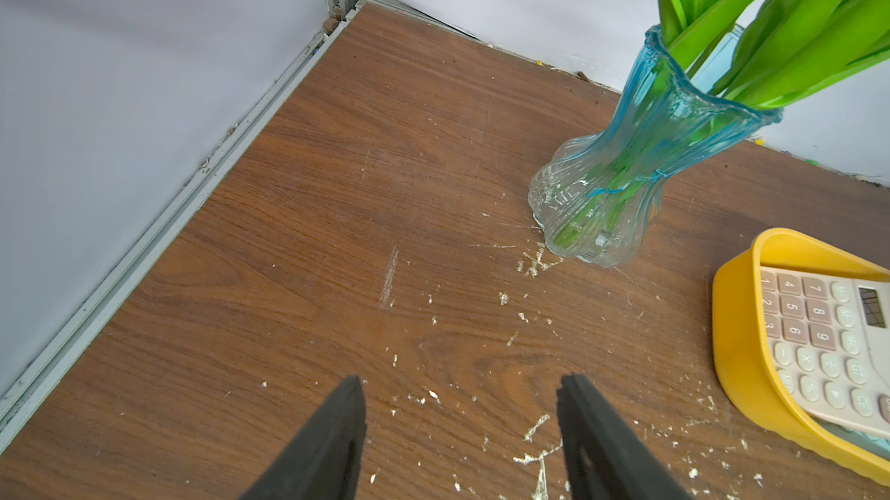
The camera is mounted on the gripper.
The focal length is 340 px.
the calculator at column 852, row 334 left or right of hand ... Right
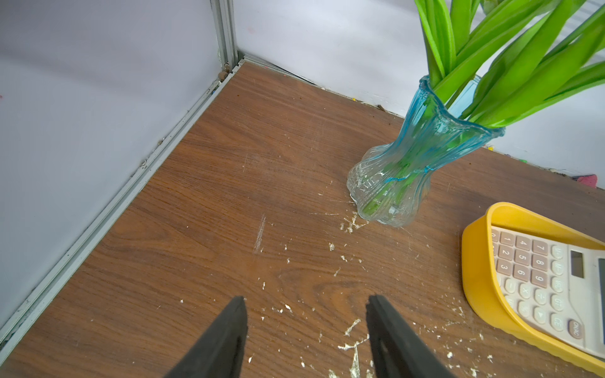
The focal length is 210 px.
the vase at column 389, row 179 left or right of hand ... Right
